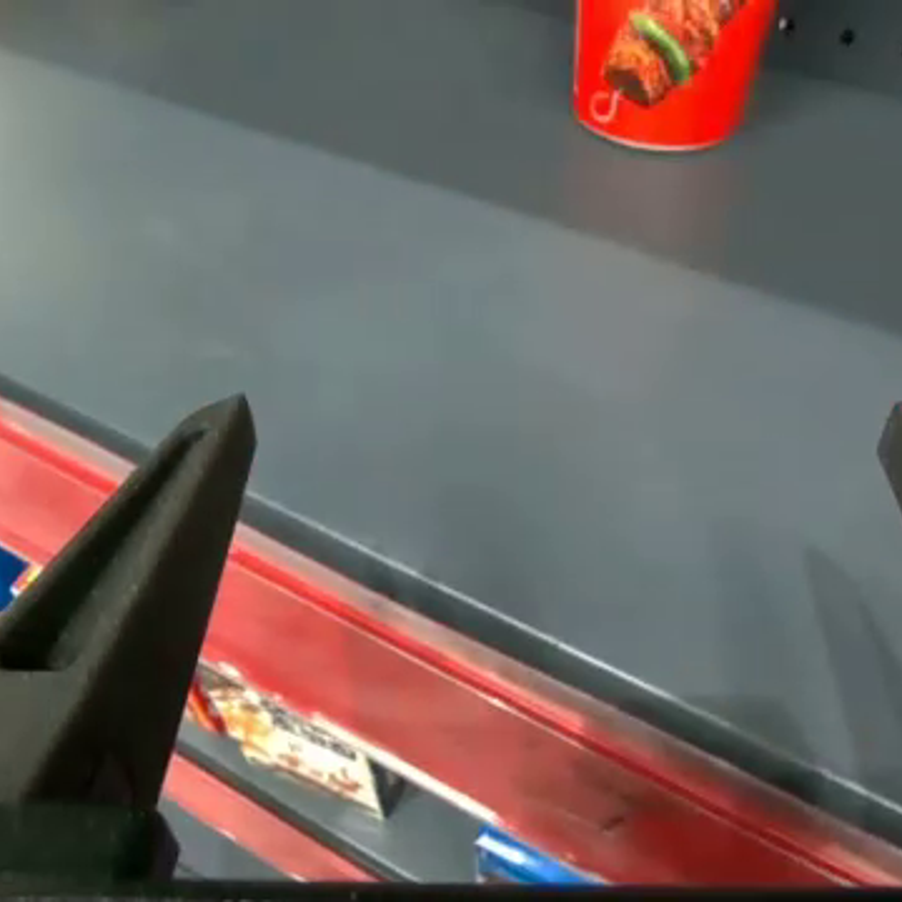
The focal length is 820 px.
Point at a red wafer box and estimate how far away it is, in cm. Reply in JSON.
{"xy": [665, 51], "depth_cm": 26.8}
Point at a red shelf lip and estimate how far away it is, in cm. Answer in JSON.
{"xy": [600, 787], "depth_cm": 16.3}
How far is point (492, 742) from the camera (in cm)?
17.2
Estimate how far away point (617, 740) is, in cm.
15.8
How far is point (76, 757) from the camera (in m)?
0.07
